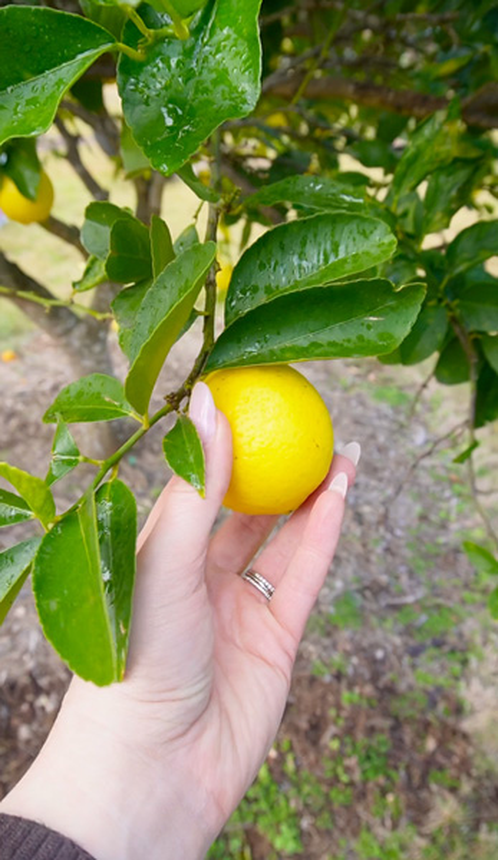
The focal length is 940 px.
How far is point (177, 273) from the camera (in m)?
0.348
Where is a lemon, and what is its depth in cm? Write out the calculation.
Location: (273, 436)
Edge pixels: (260, 367), (286, 512)
Size in the image = √((286 - 260)² + (512 - 367)²) = 147 px
Physical size ≈ 6.4 cm
Depth = focal length × physical size / size in the image = 940 × 6.4 / 147 = 40.9 cm
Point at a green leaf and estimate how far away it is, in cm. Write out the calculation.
Location: (322, 326)
Edge pixels: (213, 351), (422, 300)
Size in the image = √((422 - 213)² + (351 - 300)²) = 215 px
Physical size ≈ 8.8 cm
Depth = focal length × physical size / size in the image = 940 × 8.8 / 215 = 38.5 cm
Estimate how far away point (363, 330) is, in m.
0.385
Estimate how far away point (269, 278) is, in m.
0.396
